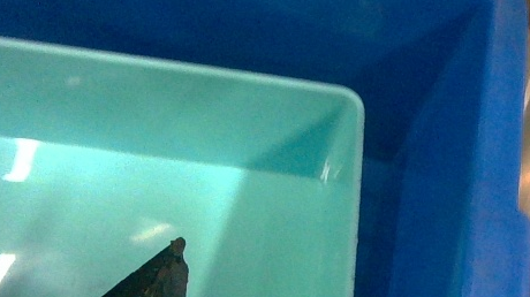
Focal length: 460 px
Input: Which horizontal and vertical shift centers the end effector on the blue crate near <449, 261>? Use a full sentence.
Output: The end effector points straight at the blue crate near <449, 261> after shifting 3.0 centimetres to the right and 4.2 centimetres down.
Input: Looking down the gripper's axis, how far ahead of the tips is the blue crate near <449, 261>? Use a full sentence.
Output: Projected onto the approach axis, the distance from the fingertips to the blue crate near <449, 261> comes to 4.5 centimetres.
